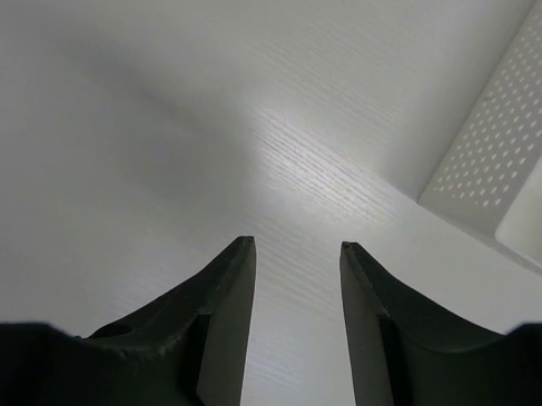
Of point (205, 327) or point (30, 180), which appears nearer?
point (205, 327)

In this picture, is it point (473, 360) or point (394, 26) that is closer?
point (473, 360)

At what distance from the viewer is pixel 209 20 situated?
11.36 inches

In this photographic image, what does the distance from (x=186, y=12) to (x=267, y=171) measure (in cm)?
11.9

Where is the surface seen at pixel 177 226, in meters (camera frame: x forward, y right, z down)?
(0.313, -0.065, 0.016)

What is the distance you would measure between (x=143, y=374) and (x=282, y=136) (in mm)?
269

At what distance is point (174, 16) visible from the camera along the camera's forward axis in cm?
28.6

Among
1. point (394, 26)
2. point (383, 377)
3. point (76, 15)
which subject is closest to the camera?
point (383, 377)

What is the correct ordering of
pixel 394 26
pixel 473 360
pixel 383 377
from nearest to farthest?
pixel 473 360 < pixel 383 377 < pixel 394 26

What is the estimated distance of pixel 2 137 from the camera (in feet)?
0.950

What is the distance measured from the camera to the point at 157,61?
11.43 inches

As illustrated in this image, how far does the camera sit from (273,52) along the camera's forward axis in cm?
29.7

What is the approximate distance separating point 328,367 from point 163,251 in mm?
158

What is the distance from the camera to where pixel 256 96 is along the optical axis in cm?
30.2

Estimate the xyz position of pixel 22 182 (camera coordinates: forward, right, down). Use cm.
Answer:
(29.6, -16.2, -1.3)

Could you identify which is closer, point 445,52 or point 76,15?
point 76,15

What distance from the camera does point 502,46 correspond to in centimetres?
31.5

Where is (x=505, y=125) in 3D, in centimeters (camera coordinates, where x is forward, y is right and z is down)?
(27.4, 15.4, -5.1)

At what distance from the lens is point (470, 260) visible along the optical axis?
0.345 meters

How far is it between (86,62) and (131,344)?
26.6 cm

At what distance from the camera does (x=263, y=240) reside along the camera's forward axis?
0.322m

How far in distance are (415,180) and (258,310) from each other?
0.154 metres
